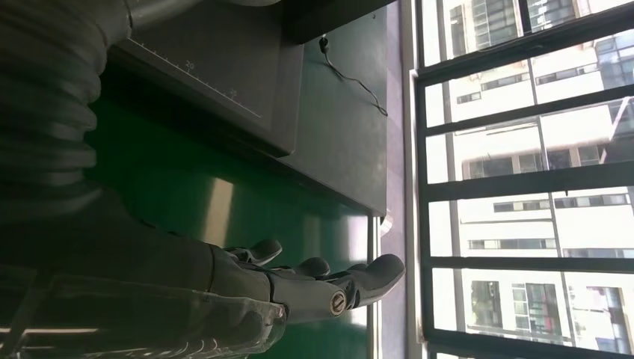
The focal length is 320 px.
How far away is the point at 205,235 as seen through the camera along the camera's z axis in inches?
13.93

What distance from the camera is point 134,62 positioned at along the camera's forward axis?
23.1 cm

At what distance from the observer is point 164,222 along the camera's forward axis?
316 mm

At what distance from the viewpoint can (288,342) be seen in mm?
447
